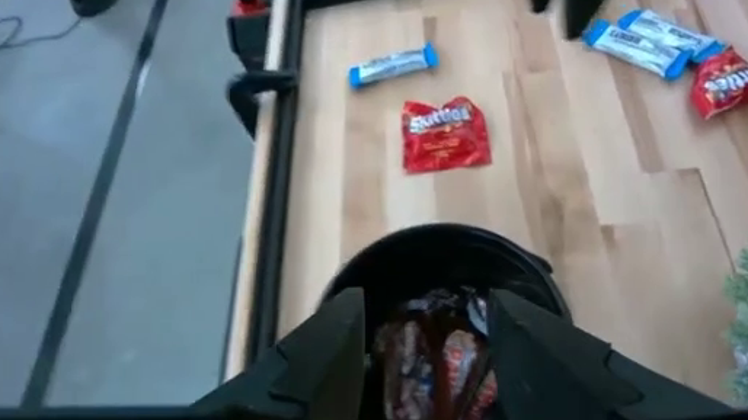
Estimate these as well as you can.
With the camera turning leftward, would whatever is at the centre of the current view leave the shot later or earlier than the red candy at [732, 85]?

Later

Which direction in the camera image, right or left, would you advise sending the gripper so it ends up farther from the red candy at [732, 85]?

Left

